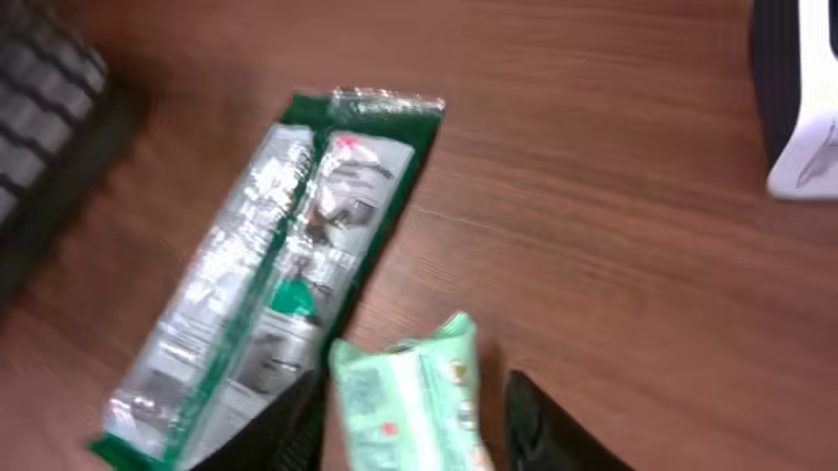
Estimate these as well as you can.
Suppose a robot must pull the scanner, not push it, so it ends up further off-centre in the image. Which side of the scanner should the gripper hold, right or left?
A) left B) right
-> B)
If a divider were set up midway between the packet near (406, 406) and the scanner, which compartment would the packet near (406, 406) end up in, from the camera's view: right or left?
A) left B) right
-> A)
